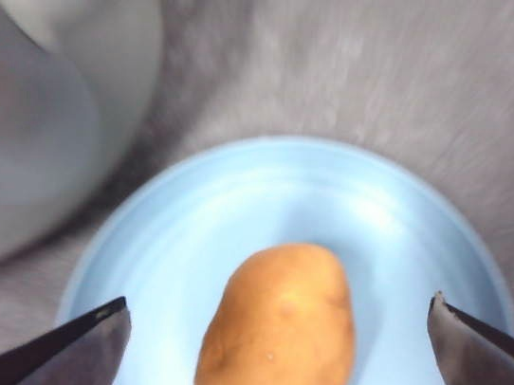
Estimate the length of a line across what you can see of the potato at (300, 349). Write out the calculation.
Physical size ≈ 5.9 cm
Edge pixels: (201, 349), (354, 349)
Size in pixels = 354 - 201 = 153 px
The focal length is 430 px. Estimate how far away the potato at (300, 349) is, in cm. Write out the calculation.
Depth = focal length · physical size / size in pixels = 430 · 5.9 / 153 = 16.6 cm
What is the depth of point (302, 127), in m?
0.25
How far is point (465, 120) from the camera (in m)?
0.24
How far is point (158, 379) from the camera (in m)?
0.20
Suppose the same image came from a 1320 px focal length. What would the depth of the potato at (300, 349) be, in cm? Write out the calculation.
Depth = focal length · physical size / size in pixels = 1320 · 5.9 / 153 = 50.9 cm
